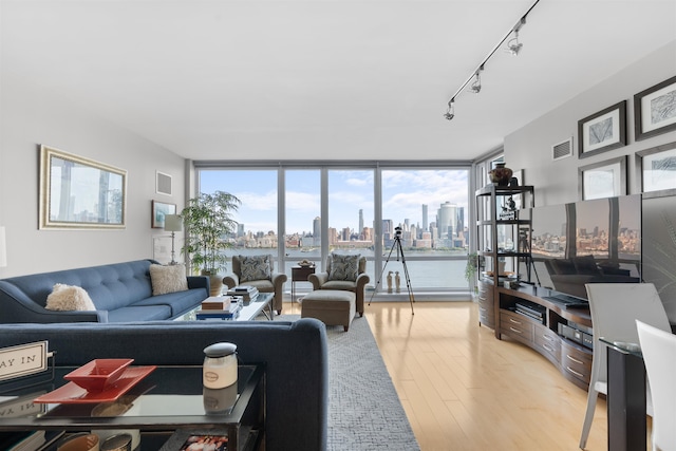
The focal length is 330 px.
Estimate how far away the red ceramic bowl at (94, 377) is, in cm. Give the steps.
Endpoints: (64, 378), (133, 360)
Real size ≈ 24.2 cm
Size in pixels = √((133 - 64)² + (378 - 360)²) = 71 px
Depth = focal length × real size / size in pixels = 330 × 24.2 / 71 = 112.5 cm
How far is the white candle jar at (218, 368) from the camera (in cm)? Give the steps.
Endpoints: (220, 342), (220, 389)
Real size ≈ 15.8 cm
Size in pixels = 389 - 342 = 47 px
Depth = focal length × real size / size in pixels = 330 × 15.8 / 47 = 110.9 cm
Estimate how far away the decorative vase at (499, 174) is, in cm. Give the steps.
Endpoints: (489, 173), (513, 173)
Real size ≈ 29.6 cm
Size in pixels = 513 - 489 = 24 px
Depth = focal length × real size / size in pixels = 330 × 29.6 / 24 = 407.0 cm
